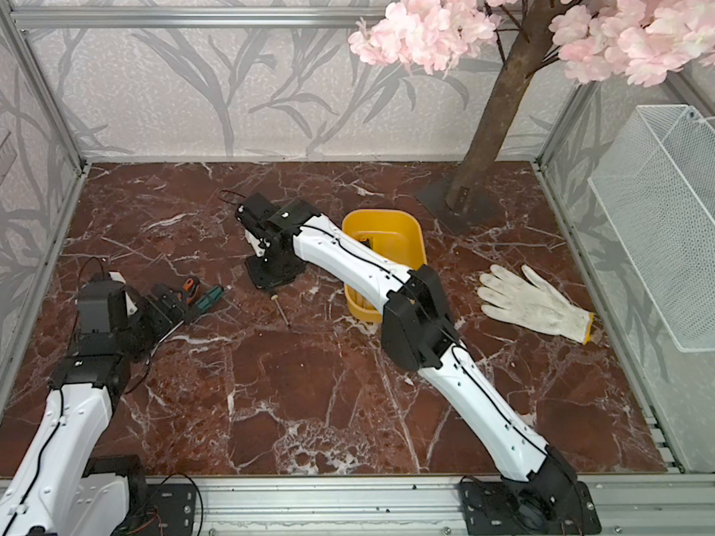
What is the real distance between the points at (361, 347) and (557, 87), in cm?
74.0
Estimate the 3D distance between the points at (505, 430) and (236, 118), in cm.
83.7
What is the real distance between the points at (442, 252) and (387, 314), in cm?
48.2
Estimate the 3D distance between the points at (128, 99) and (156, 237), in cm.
32.7
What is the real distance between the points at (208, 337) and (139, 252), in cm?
25.6
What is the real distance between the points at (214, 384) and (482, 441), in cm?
44.6
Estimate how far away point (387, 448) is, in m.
0.809
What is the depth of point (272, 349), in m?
0.917
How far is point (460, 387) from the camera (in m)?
0.660
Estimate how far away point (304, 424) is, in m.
0.834
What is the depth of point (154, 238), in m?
1.086
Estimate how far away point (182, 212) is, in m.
1.131
